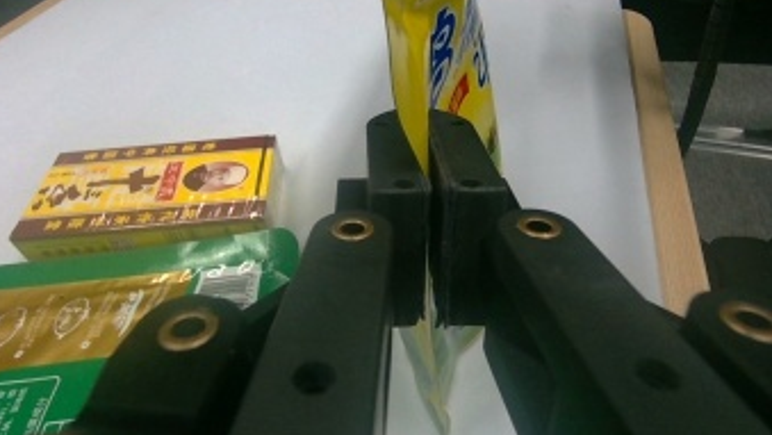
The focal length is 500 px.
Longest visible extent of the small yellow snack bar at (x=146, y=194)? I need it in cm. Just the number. 12.3
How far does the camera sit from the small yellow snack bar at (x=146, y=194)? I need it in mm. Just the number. 242
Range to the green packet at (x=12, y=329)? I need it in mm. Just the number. 208
